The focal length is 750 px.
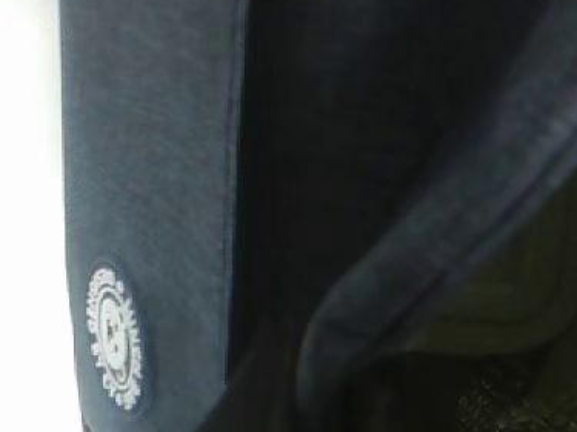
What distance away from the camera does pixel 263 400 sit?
0.093m

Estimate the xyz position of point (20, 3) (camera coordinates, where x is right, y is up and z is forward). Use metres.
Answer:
(-0.078, 0.062, 0.221)

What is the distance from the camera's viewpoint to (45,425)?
0.858 feet

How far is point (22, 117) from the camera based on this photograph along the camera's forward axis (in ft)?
0.756

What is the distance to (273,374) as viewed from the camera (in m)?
0.099

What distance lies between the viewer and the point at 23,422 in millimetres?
259

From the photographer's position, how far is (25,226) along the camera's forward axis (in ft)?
0.790

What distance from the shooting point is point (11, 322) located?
0.248 m

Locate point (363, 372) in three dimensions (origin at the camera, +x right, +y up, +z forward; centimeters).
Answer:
(1.0, -2.1, 10.1)

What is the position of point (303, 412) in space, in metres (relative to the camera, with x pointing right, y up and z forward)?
(0.002, -0.024, 0.094)

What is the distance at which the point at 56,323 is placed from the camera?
253 millimetres

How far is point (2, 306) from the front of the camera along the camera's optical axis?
9.68 inches
